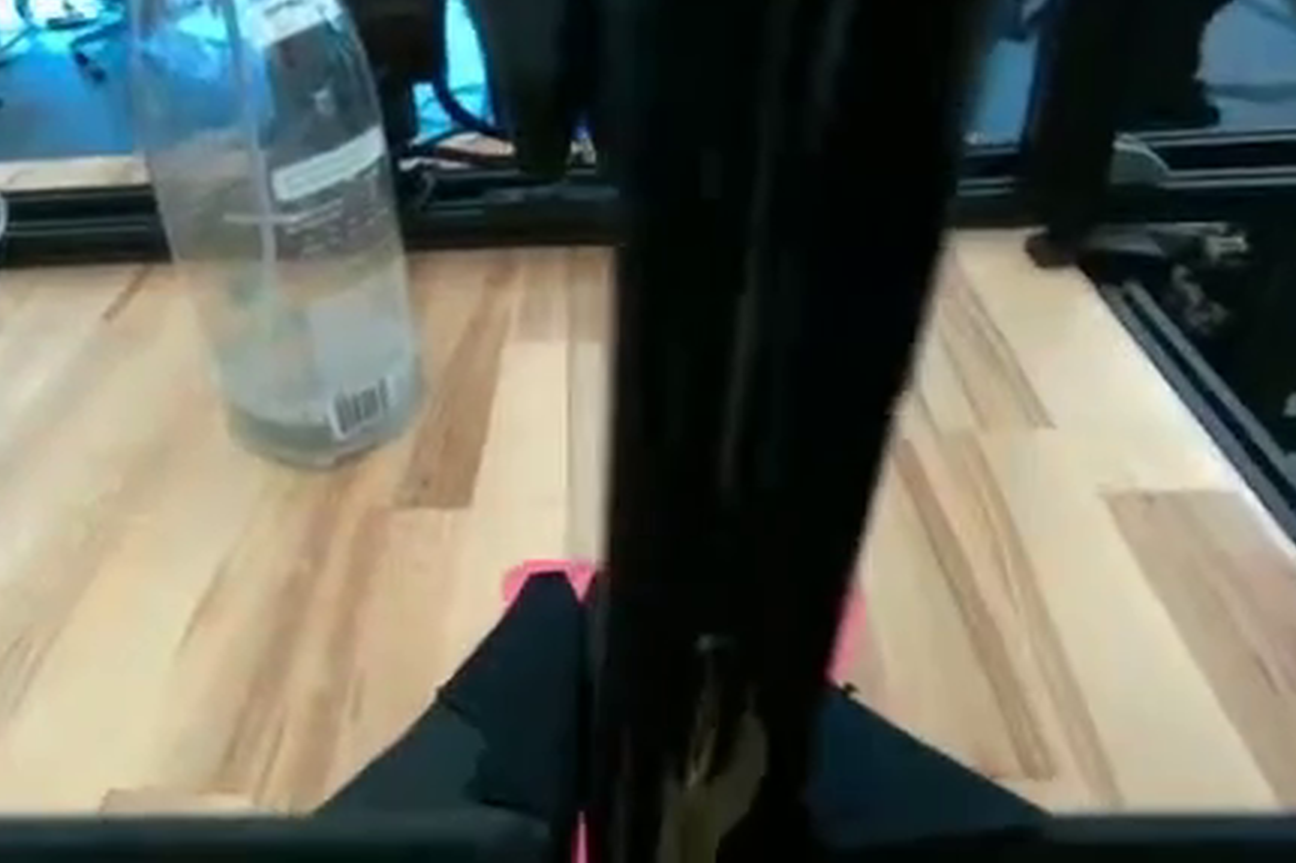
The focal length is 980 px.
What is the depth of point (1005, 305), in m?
0.440
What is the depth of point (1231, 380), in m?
0.524
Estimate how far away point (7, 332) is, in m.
0.505
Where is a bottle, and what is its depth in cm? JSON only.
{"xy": [254, 88], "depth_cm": 31.0}
